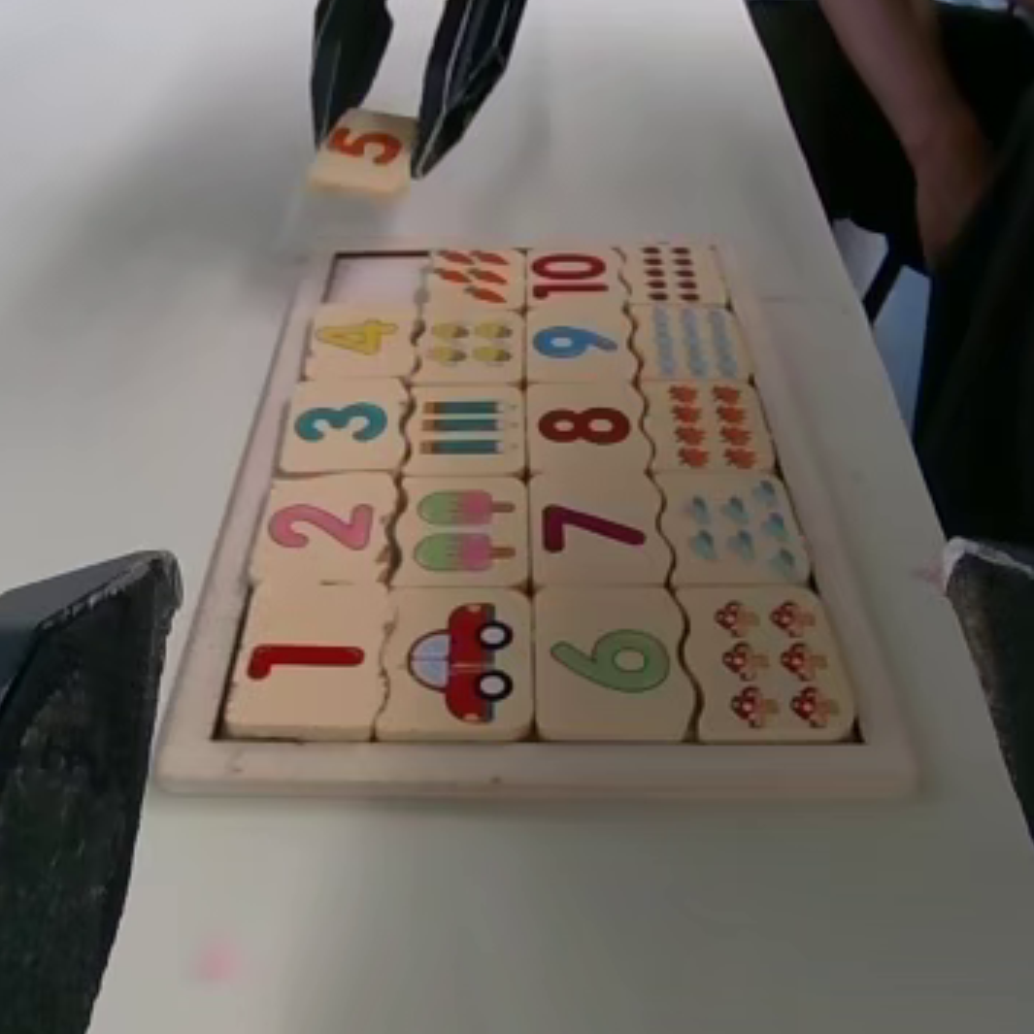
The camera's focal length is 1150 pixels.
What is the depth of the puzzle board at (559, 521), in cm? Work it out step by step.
Real size ~ 13.4 cm
Edges: (228, 521), (834, 521)
Size in pixels = 834 - 228 = 606 px
Distance from the camera = focal length * real size / size in pixels = 1150 * 13.4 / 606 = 25.4 cm
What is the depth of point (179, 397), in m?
0.300
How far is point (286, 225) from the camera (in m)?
0.375
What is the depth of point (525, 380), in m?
0.296
